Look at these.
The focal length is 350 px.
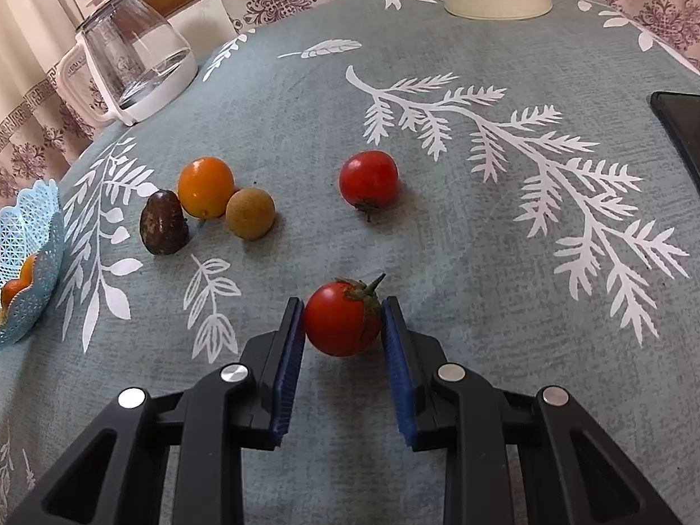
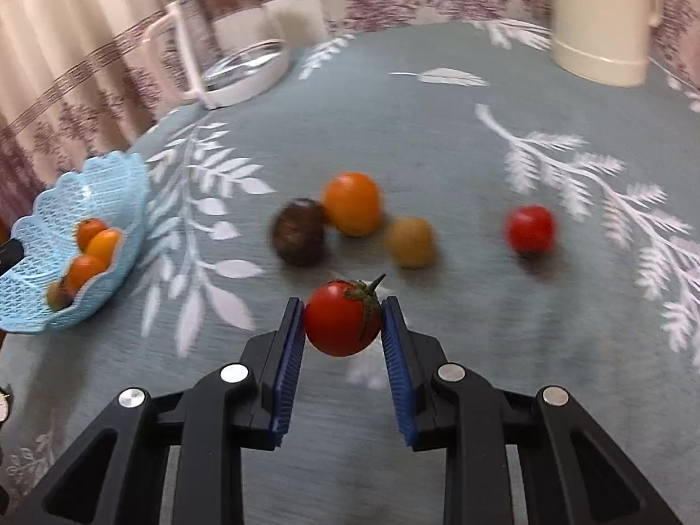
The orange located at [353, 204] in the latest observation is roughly 1.4 in across.
